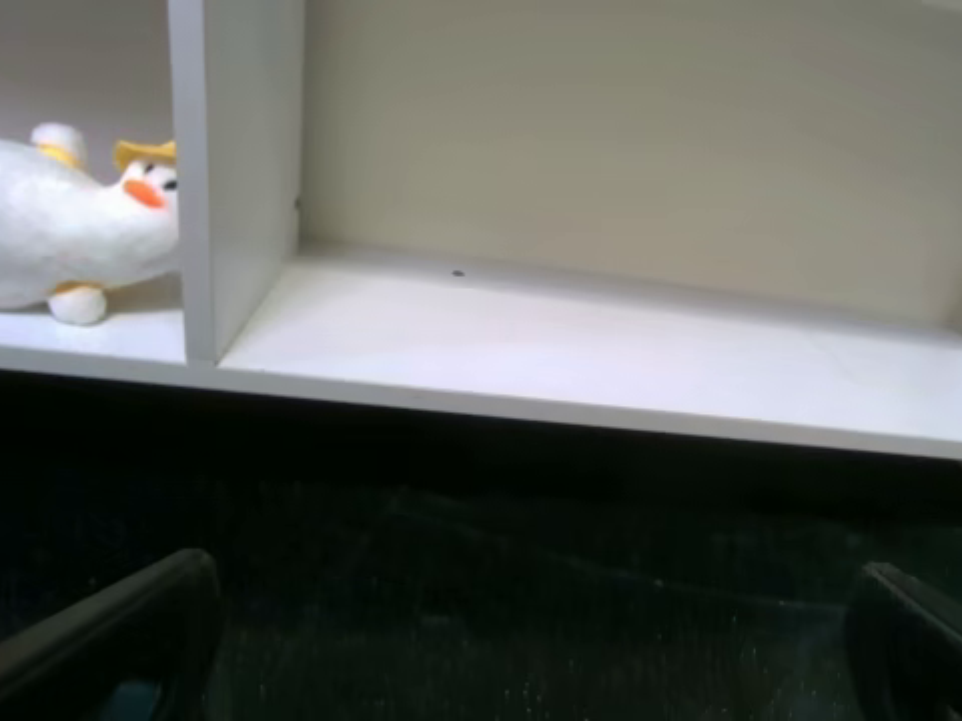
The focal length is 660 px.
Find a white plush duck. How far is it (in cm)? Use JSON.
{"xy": [31, 237], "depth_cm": 27.7}
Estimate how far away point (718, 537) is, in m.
0.390
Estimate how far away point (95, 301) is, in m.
0.301
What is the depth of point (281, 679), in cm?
26.4
